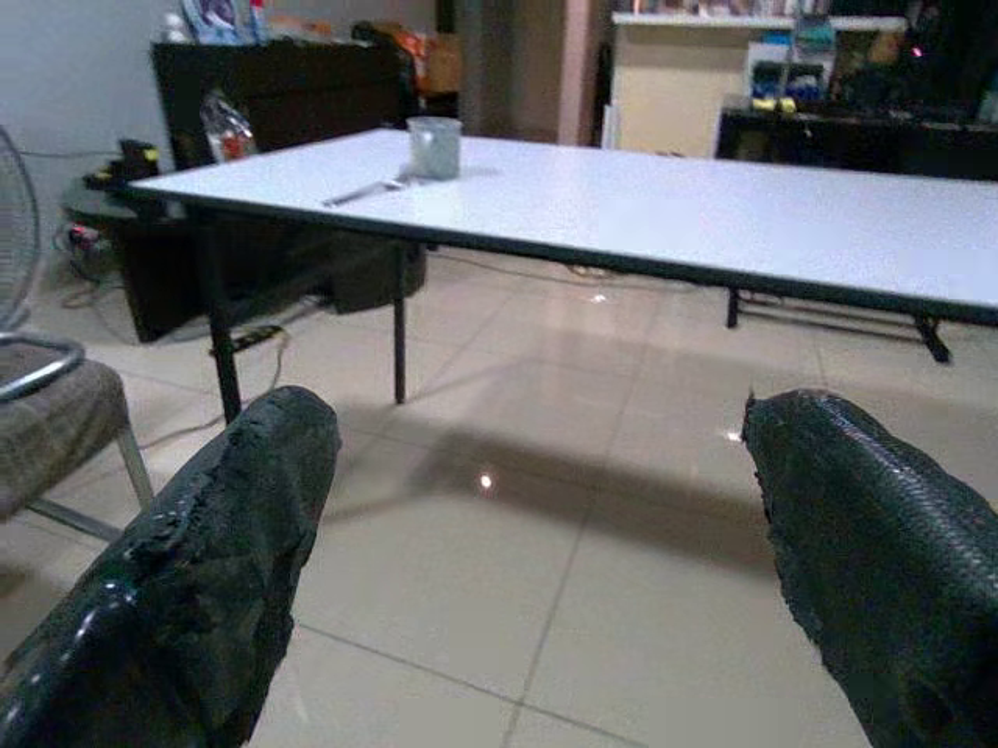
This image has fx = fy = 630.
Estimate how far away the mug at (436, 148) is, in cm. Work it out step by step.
Physical size ≈ 7.1 cm
Opposite edges: (410, 148), (459, 148)
Size in the image = 459 - 410 = 49 px
Distance from the camera = focal length * physical size / size in the image = 630 * 7.1 / 49 = 91.3 cm
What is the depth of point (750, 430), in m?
0.11
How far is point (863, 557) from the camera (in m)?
0.07
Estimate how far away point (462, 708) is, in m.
0.89
